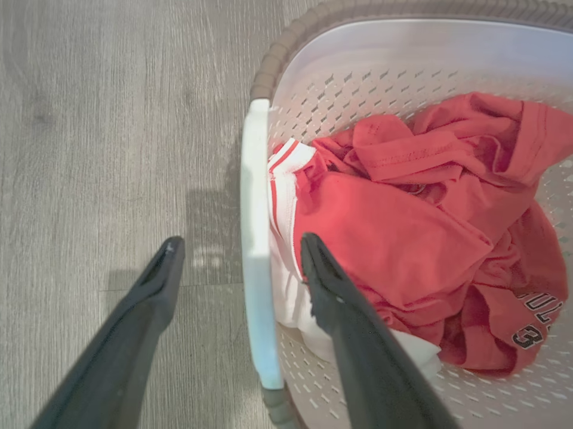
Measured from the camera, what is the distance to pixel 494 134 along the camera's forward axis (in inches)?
9.04

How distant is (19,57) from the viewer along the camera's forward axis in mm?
245

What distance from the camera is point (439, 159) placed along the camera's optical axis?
8.80 inches

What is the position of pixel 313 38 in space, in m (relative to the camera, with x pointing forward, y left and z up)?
(0.144, -0.013, 0.087)

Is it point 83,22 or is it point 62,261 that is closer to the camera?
point 62,261

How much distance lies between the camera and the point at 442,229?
9.06 inches

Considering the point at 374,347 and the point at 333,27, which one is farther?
the point at 333,27

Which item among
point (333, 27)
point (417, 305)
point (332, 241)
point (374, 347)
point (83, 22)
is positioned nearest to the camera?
point (374, 347)

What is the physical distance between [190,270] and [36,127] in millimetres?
198

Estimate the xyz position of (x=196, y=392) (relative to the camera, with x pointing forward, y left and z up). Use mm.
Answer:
(247, 78, -154)

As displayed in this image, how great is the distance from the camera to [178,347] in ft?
0.812

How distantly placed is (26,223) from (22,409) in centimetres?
15.8

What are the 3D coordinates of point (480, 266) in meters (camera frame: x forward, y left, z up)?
(0.264, -0.162, -0.044)

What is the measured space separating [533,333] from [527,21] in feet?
0.749

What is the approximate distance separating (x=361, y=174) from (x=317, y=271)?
0.168 meters

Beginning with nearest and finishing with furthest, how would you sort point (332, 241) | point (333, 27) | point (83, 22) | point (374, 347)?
1. point (374, 347)
2. point (333, 27)
3. point (332, 241)
4. point (83, 22)

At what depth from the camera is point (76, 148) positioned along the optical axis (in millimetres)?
247

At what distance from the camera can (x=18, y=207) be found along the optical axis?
232mm

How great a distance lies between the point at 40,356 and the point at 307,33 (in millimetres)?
313

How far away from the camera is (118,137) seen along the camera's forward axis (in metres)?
0.256

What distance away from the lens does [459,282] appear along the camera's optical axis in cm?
24.8

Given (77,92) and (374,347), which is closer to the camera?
(374,347)

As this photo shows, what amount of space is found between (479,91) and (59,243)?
361mm
